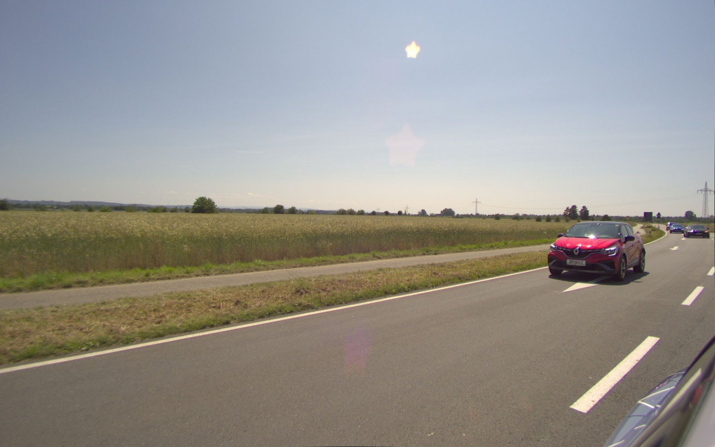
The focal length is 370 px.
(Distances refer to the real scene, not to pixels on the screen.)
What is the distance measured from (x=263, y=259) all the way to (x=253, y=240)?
57.4 inches

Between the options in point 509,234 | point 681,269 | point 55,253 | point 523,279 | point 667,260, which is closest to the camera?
point 523,279

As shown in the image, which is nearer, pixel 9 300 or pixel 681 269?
pixel 9 300

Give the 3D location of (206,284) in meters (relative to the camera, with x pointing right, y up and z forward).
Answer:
(-3.70, -1.58, 9.36)

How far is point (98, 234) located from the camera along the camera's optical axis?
1179 cm

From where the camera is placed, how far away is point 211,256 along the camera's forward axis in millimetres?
12984

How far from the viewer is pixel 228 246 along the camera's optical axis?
1338 cm

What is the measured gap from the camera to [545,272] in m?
11.1

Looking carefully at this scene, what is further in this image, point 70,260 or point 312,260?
point 312,260

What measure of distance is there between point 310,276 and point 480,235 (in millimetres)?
17634

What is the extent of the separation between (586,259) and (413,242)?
1062 centimetres

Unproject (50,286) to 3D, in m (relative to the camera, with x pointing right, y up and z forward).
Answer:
(-7.14, -1.52, 8.73)

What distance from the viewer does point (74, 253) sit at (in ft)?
34.9

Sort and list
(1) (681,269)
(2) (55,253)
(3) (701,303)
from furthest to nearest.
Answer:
(1) (681,269) > (2) (55,253) > (3) (701,303)

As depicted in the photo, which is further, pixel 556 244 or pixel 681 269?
pixel 681 269

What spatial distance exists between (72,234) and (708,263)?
21.6 meters

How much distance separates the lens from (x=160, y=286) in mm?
9049

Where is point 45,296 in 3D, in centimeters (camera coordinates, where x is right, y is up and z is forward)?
(-650, -158, 783)

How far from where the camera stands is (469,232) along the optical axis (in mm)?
23580

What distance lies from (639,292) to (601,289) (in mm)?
692

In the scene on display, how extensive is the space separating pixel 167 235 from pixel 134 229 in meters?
1.02

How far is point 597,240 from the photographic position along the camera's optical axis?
33.0 ft

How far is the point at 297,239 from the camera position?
51.1ft
